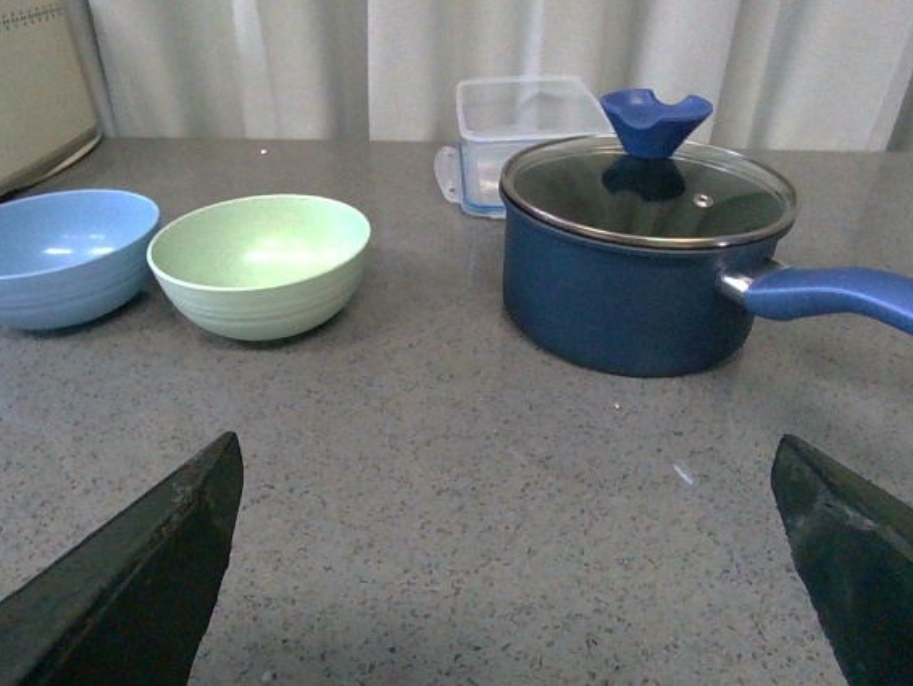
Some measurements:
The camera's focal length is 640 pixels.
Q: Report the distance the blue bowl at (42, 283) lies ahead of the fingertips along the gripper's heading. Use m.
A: about 0.240 metres
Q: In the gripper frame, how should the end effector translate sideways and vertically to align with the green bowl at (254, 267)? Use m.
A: left by 0.141 metres / down by 0.131 metres
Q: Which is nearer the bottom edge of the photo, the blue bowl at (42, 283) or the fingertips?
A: the fingertips
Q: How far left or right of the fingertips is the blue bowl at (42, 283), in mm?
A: left by 234 millimetres
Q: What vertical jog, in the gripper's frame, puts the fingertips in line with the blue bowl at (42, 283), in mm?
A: down by 98 millimetres
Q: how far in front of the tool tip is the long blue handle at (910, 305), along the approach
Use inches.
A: about 5.6 inches
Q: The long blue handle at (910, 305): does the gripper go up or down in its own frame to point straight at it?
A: down
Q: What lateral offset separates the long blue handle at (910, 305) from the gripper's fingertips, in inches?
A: right by 6.9 inches
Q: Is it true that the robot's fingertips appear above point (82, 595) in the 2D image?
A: yes
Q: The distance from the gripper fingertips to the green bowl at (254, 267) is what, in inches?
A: about 14.9 inches
